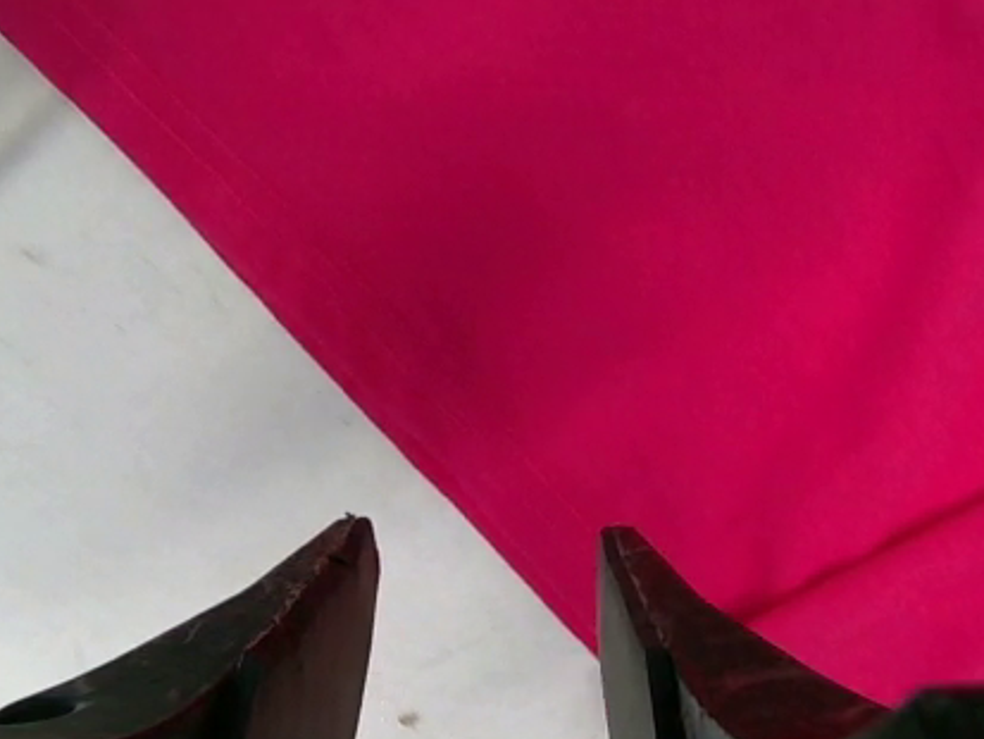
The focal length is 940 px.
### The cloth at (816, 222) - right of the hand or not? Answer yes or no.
yes

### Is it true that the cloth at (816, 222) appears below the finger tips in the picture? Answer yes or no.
no

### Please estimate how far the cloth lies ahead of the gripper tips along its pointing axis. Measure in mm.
85 millimeters

